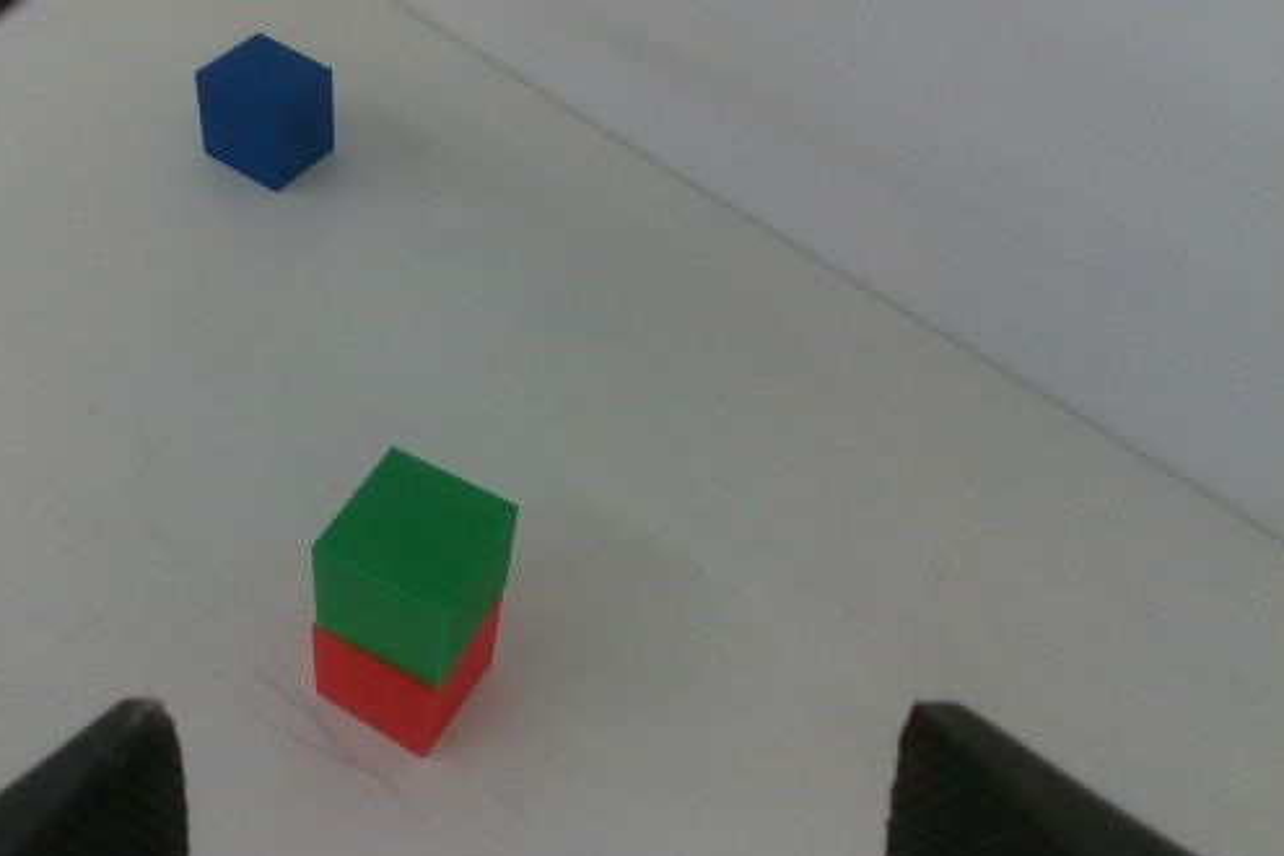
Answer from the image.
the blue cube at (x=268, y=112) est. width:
79 mm.
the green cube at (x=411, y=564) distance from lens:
378 mm.
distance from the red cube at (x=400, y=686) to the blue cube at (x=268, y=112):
321 mm.
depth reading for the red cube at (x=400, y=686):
412 mm.
